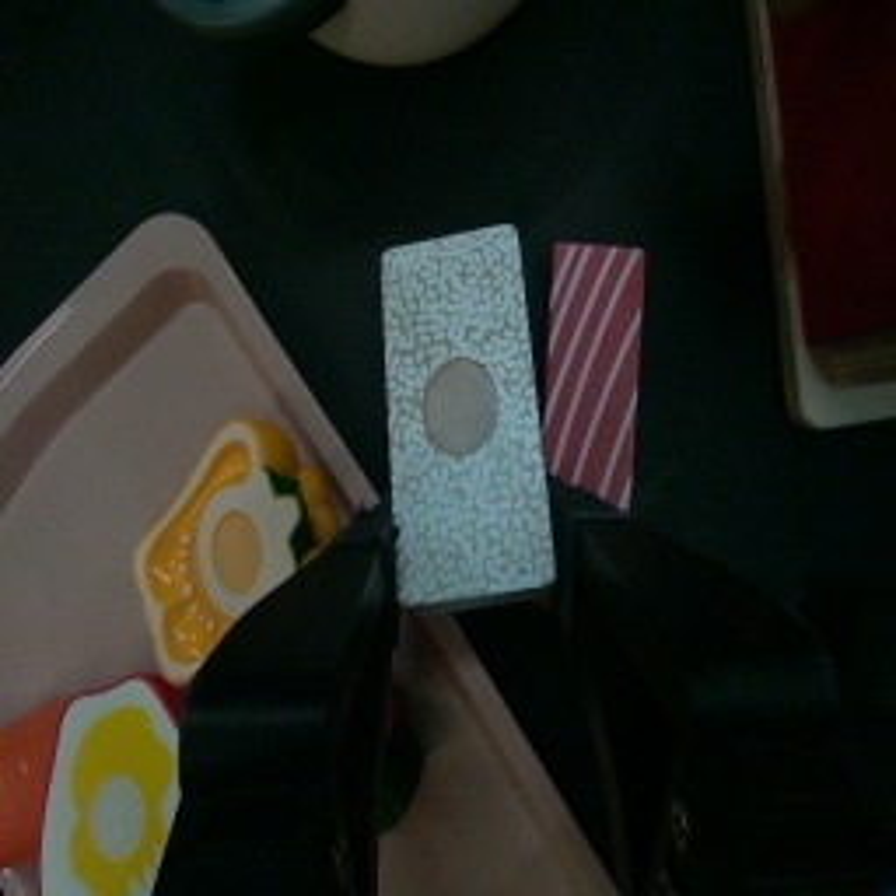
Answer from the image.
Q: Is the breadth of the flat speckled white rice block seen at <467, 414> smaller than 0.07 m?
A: Yes
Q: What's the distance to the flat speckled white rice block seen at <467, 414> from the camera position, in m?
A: 0.127 m
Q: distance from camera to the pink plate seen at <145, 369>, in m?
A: 0.173 m
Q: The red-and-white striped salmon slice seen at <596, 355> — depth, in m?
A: 0.148 m
